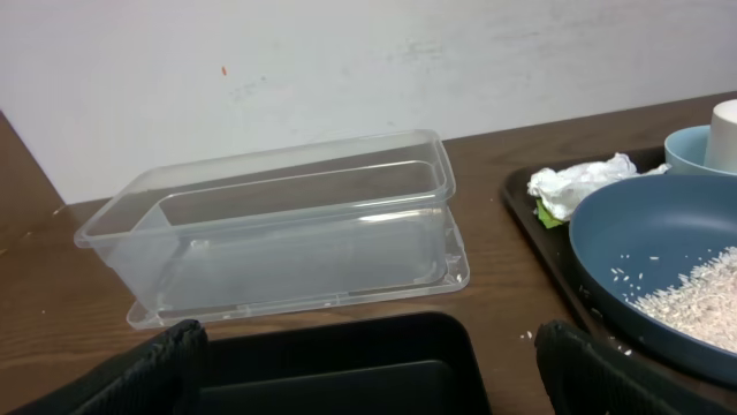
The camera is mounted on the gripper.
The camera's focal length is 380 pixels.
Must the light blue bowl near (686,140) go left or right to be in the horizontal centre of the picture? Answer in JSON.
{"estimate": "left"}

In this image, should the gripper shift left or right to narrow the gap between itself and the white cup near (720,159)? Answer in JSON.
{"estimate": "right"}

Moving 620 mm along the pointing direction, do the gripper's fingertips overshoot the white cup near (720,159)? Answer in JSON.
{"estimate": true}

Would advancing the gripper 620 mm along its pointing direction carry the fingertips beyond the point level with the light blue bowl near (686,140)? Answer in JSON.
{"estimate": true}

